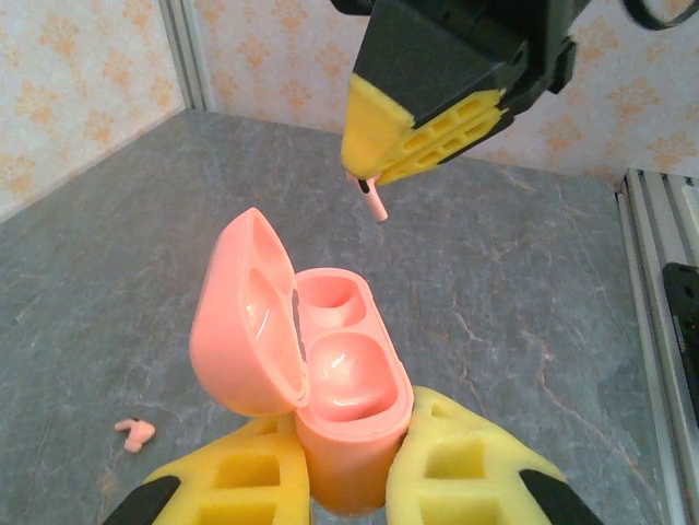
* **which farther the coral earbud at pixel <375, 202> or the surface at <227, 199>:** The surface at <227, 199>.
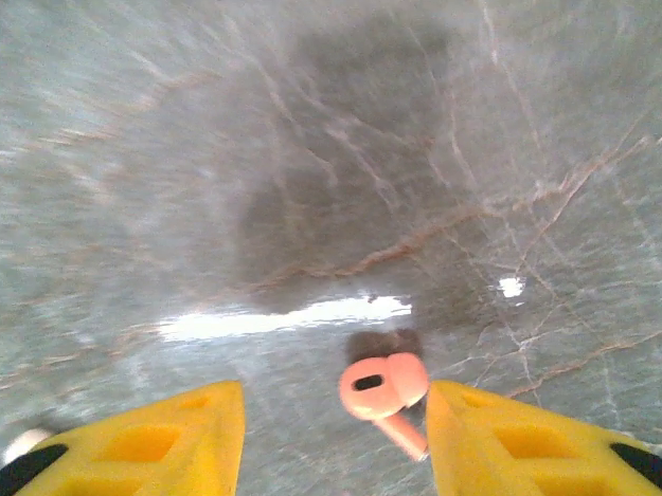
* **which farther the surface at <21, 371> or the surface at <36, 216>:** The surface at <21, 371>.
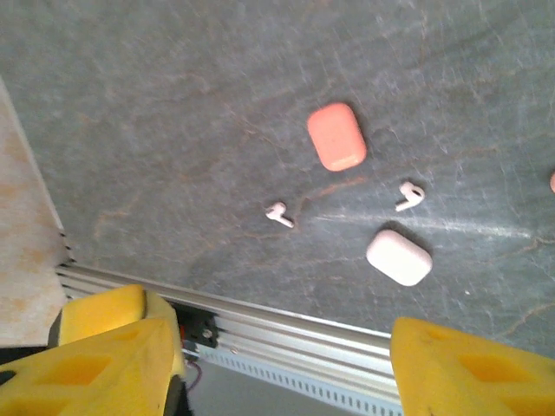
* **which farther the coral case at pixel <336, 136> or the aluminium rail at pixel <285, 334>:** The aluminium rail.
